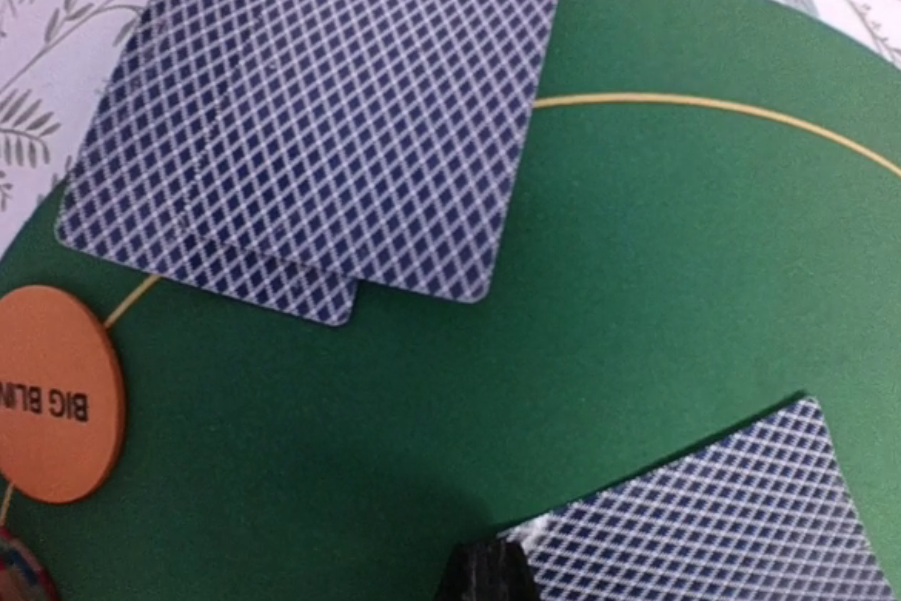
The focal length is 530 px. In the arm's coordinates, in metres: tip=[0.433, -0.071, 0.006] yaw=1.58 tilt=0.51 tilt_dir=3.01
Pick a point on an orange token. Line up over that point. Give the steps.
Orange token: pixel (60, 381)
Going straight down, the gripper lands at: (486, 558)
Error right in the image ≈ -0.091 m
Error up in the image ≈ 0.034 m
Image right, in the arm's axes = (cos(yaw), sin(yaw)) = (cos(1.58), sin(1.58)) = (-0.009, 1.000)
Image up, in the arm's axes = (-sin(yaw), cos(yaw)) = (-1.000, -0.009)
Move = error right * image right + error up * image up = -0.091 * (-0.009, 1.000) + 0.034 * (-1.000, -0.009) = (-0.033, -0.091) m
New position = tip + move = (0.433, -0.071) + (-0.033, -0.091) = (0.400, -0.162) m
Distance to move = sqrt((-0.033)^2 + (-0.091)^2) = 0.097 m
Lined up to begin with (within 0.02 m)? 0.097 >= 0.02, so no
